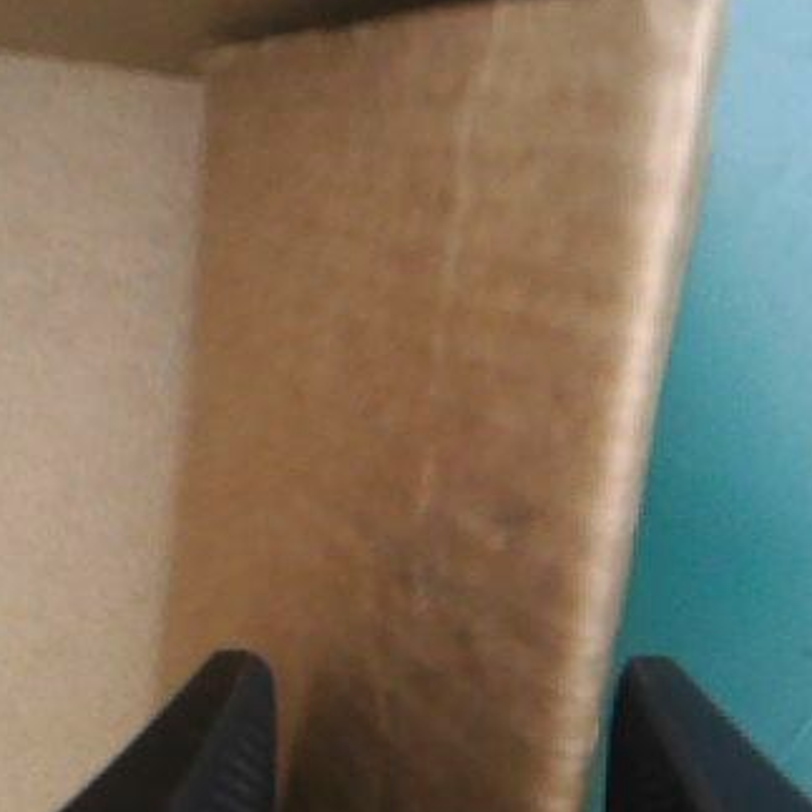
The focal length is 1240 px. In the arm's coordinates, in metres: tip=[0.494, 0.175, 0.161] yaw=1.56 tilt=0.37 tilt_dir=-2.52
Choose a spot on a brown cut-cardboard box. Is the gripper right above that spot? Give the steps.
Brown cut-cardboard box: at (154, 267)
Where the gripper would land: (538, 591)
Error right in the image ≈ -0.064 m
Error up in the image ≈ 0.049 m
Image right, in the arm's axes = (cos(yaw), sin(yaw)) = (cos(1.56), sin(1.56)) = (0.011, 1.000)
Image up, in the arm's axes = (-sin(yaw), cos(yaw)) = (-1.000, 0.011)
Move = error right * image right + error up * image up = -0.064 * (0.011, 1.000) + 0.049 * (-1.000, 0.011) = (-0.050, -0.063) m
Target = tip + move = (0.494, 0.175) + (-0.050, -0.063) = (0.444, 0.112) m
Length of the move = sqrt((-0.050)^2 + (-0.063)^2) = 0.080 m
Lined up (within 0.02 m)? 0.080 >= 0.02, so no
